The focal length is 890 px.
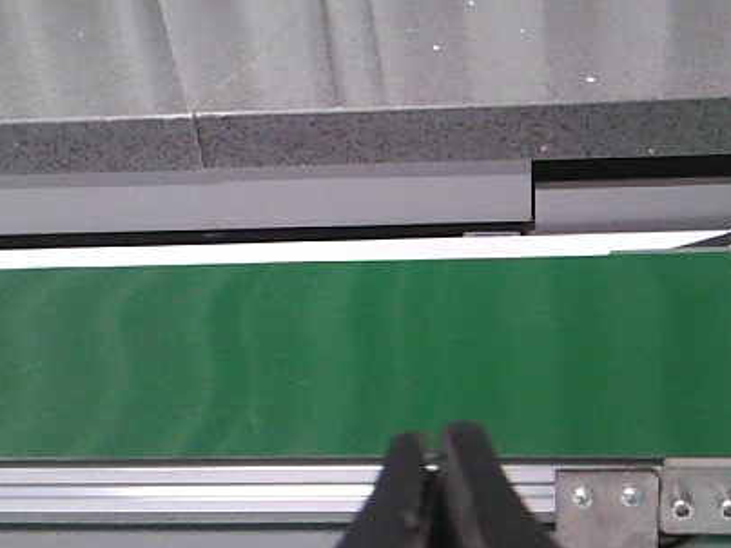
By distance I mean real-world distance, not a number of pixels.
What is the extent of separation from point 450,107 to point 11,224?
1.082ft

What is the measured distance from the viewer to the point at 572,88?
586mm

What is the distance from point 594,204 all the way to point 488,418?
1.056 feet

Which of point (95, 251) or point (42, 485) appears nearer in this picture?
point (42, 485)

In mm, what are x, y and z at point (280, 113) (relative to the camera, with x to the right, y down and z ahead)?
(-56, -105, 588)

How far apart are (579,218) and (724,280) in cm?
22.7

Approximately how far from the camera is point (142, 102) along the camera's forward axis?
636 millimetres

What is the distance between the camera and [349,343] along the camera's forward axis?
1.218ft

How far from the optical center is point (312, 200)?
62.5 centimetres

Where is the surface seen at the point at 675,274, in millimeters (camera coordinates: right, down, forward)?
(140, 0, 395)

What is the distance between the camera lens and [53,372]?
37.3 centimetres

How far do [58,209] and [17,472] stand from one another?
364 mm

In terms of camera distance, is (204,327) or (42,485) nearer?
(42,485)

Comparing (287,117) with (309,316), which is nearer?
(309,316)

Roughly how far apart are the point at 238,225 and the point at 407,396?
33.7cm

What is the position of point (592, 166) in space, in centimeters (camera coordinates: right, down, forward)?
(15.3, -7.3, 59.2)

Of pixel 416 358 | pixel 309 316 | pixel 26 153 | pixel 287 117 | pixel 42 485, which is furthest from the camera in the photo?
pixel 26 153

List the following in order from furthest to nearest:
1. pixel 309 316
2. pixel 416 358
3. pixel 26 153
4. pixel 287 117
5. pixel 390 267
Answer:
pixel 26 153 > pixel 287 117 > pixel 390 267 > pixel 309 316 > pixel 416 358

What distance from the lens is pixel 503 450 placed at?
0.300 m

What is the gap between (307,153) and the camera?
1.956ft

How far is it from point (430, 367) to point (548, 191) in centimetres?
28.7

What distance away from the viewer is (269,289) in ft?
1.376

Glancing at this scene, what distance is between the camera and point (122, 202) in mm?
645
